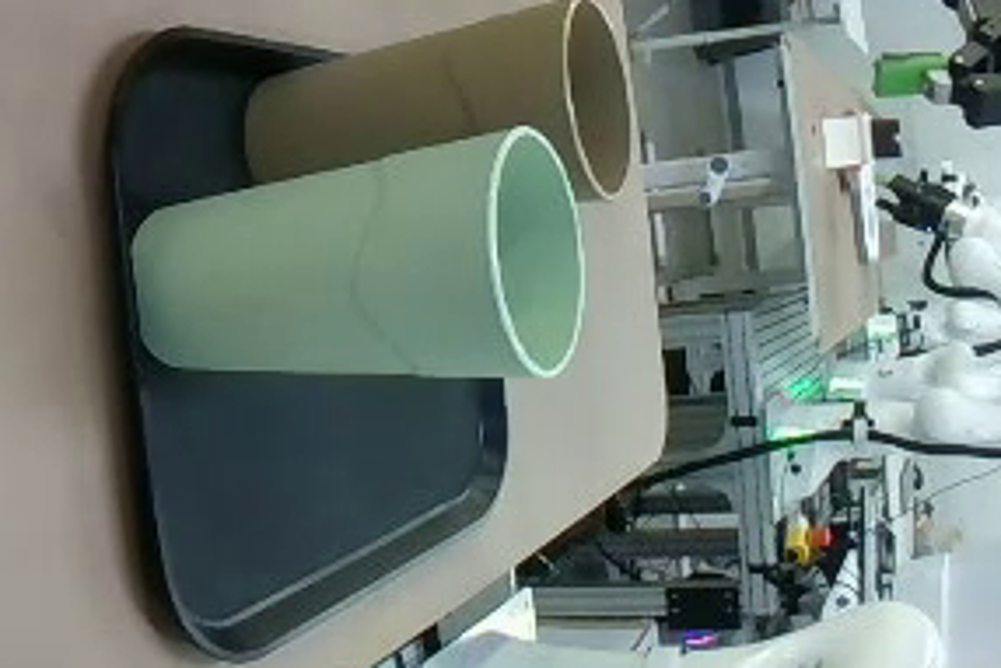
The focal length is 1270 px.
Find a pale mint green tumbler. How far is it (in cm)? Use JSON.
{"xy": [432, 264], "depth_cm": 40.8}
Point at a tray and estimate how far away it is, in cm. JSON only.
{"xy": [285, 484], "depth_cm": 56.5}
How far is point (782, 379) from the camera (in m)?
2.65
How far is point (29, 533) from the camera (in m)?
0.42
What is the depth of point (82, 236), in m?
0.46
